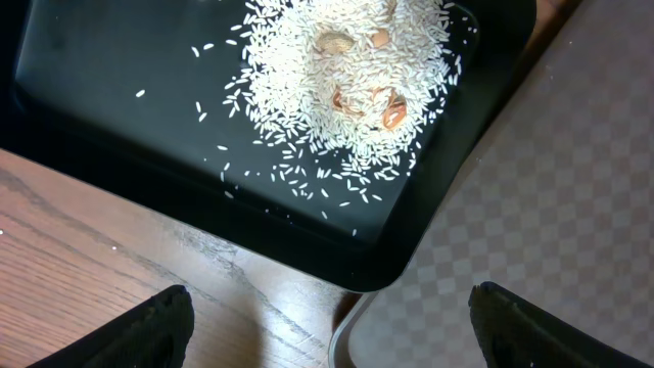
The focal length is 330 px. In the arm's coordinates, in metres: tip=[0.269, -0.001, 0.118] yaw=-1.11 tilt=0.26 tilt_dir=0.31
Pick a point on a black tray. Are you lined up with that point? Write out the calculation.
Black tray: pixel (124, 154)
Where the gripper would land: (320, 199)
Error right in the picture ≈ -0.124 m
Error up in the picture ≈ 0.029 m
Picture right, in the arm's axes = (cos(yaw), sin(yaw)) = (cos(-1.11), sin(-1.11)) = (0.445, -0.896)
Picture up, in the arm's axes = (-sin(yaw), cos(yaw)) = (0.896, 0.445)
Move = error right * picture right + error up * picture up = -0.124 * (0.445, -0.896) + 0.029 * (0.896, 0.445) = (-0.029, 0.124) m
Target = tip + move = (0.269, -0.001) + (-0.029, 0.124) = (0.240, 0.123) m
Distance to move = sqrt((-0.029)^2 + 0.124^2) = 0.127 m
Lined up (within 0.02 m)? 0.127 >= 0.02, so no
